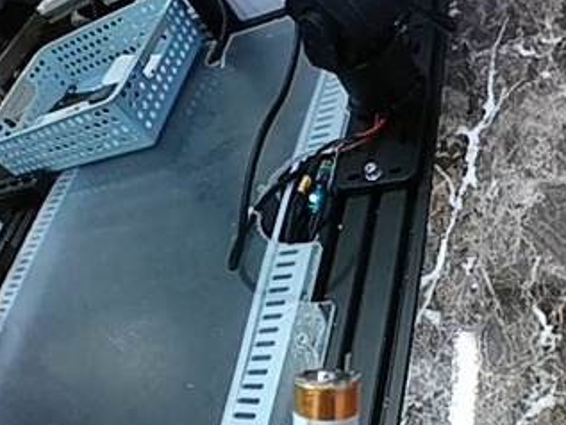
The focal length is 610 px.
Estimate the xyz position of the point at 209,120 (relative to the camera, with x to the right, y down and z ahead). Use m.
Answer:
(-0.078, -0.098, 0.645)

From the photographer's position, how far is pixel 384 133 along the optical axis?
48.3 cm

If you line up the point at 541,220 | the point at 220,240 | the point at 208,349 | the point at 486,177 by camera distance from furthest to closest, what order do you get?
the point at 220,240, the point at 208,349, the point at 486,177, the point at 541,220

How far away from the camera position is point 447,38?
1.741ft

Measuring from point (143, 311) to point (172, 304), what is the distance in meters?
0.033

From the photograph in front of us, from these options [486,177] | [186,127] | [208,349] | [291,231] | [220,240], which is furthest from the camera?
[186,127]

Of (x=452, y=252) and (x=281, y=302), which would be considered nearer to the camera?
(x=452, y=252)

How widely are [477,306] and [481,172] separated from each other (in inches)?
4.26

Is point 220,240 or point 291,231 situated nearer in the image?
point 291,231

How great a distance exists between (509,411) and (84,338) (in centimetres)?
37.6

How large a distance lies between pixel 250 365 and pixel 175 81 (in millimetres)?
400

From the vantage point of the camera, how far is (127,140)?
66.8 cm

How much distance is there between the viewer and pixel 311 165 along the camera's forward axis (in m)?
0.511

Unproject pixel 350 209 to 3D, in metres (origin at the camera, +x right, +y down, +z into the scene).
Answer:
(0.052, -0.002, 0.464)

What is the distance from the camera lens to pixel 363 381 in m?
0.371

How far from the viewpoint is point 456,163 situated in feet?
1.441

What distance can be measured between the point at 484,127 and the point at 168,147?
0.348 m

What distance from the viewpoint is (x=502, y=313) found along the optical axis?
349mm

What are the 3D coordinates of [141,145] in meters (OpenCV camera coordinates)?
(-0.158, -0.074, 0.671)

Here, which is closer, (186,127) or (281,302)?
(281,302)

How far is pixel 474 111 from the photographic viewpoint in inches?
18.10

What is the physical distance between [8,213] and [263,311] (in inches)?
19.01

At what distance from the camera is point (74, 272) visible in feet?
1.978
